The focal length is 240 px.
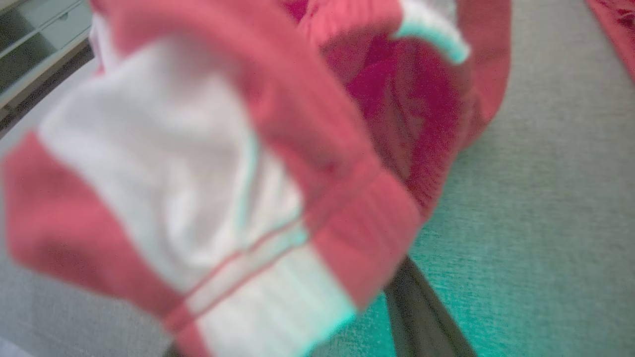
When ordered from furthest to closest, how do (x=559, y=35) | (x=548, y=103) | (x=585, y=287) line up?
(x=559, y=35) > (x=548, y=103) > (x=585, y=287)

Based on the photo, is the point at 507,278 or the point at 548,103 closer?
the point at 507,278

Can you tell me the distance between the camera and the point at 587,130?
0.379ft

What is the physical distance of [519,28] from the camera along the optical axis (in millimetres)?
163

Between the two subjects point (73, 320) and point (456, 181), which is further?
point (73, 320)

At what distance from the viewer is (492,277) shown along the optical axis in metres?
0.101

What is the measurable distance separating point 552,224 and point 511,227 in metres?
0.017

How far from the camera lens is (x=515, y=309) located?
0.095m

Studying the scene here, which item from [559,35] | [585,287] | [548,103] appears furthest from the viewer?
[559,35]

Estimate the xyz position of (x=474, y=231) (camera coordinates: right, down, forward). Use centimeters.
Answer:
(7.1, 1.5, 11.0)

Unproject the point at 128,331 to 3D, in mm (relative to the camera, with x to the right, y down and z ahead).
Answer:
(-111, 79, 139)

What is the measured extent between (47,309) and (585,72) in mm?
382

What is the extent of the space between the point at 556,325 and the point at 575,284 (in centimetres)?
1.8

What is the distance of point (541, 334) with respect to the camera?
0.089 meters

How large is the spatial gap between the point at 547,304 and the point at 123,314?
0.217m

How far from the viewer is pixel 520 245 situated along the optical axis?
10.3 centimetres

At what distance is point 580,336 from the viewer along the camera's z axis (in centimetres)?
8.5

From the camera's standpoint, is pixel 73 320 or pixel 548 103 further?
pixel 73 320

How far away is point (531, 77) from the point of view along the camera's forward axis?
0.455 feet

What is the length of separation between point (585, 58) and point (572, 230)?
0.385 ft

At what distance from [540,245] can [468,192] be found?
0.036m

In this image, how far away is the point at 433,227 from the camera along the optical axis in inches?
4.52

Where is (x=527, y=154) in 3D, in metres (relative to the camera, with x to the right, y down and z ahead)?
(0.104, -0.022, 0.118)
